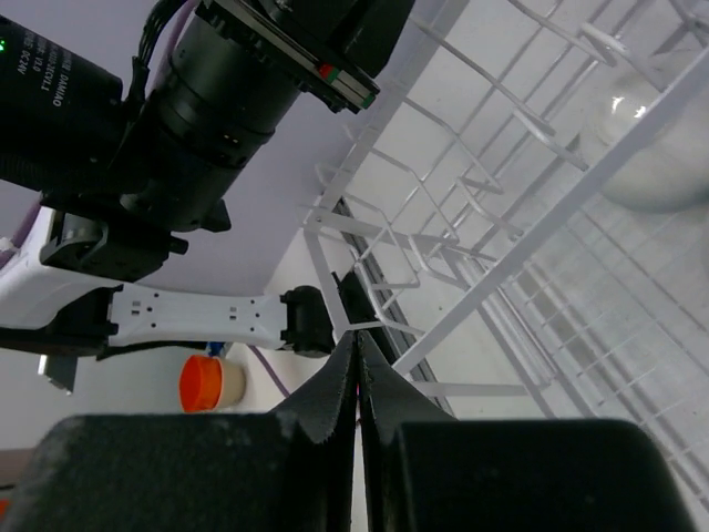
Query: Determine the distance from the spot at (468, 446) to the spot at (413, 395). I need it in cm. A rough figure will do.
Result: 6 centimeters
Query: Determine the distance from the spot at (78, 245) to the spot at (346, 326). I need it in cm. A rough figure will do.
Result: 17 centimeters
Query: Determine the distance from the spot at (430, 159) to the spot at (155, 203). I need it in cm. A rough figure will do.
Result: 45 centimeters
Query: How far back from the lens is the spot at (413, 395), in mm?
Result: 88 millimeters
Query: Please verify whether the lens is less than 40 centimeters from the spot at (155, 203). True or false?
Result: true
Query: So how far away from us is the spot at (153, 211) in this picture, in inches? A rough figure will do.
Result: 9 inches
